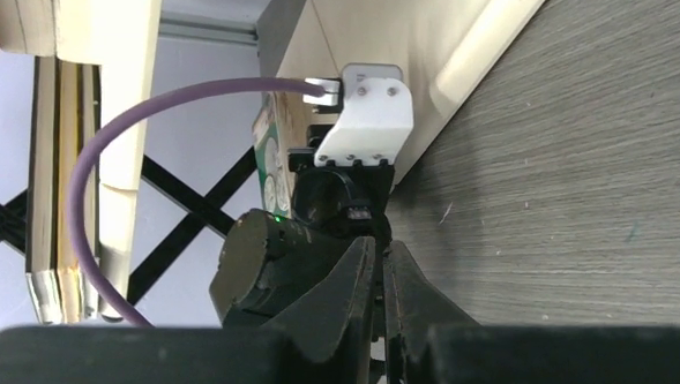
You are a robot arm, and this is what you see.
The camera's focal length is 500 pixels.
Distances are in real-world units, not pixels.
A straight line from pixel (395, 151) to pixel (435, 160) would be 5 cm long.
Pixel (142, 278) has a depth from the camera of 56 cm.
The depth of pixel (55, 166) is 42 cm.
